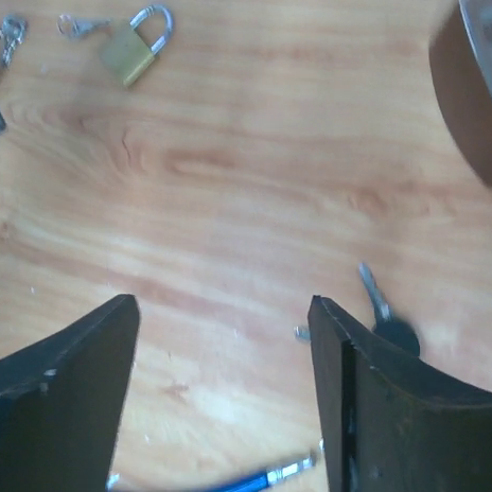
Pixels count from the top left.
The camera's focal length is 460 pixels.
the padlock @ (x=126, y=53) offset left or right: Left: 0.07 meters
measured depth of the padlock @ (x=126, y=53): 0.32 meters
